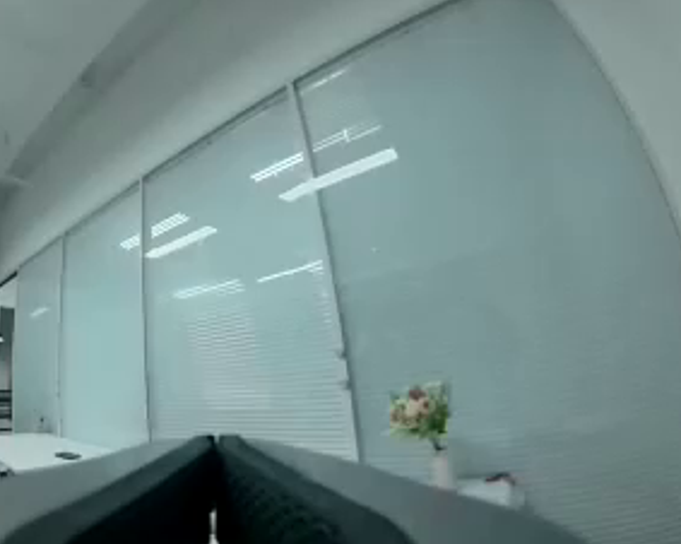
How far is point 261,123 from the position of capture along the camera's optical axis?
160.7 cm

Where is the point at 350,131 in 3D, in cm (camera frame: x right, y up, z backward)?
(5.6, 55.2, -141.2)

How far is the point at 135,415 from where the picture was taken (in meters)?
1.635

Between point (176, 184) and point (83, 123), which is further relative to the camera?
point (83, 123)

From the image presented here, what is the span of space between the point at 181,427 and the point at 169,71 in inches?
85.72

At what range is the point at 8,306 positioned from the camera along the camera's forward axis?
298.2 centimetres

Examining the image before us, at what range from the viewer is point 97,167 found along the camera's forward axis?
2.206 metres

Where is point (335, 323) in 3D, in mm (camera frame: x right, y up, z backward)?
(-14, -182, -1300)

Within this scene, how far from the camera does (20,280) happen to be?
2649 mm

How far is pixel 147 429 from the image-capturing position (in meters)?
1.585

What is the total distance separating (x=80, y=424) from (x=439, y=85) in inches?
105.16

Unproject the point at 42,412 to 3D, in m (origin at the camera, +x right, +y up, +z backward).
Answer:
(-2.222, -1.171, -2.085)

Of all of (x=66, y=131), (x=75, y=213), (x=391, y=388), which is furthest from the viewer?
(x=66, y=131)

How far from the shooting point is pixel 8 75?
5.760 ft

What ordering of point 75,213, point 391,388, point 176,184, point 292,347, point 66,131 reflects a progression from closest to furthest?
point 391,388 < point 292,347 < point 176,184 < point 75,213 < point 66,131

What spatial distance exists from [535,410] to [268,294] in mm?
995

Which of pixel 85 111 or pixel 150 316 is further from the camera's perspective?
pixel 85 111

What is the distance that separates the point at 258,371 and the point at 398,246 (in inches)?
28.14

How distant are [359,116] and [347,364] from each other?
3.071ft

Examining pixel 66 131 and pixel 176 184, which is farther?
pixel 66 131

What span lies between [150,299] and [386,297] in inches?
48.88

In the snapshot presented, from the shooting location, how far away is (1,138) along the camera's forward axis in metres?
2.268

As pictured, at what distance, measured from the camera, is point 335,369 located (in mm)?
1283
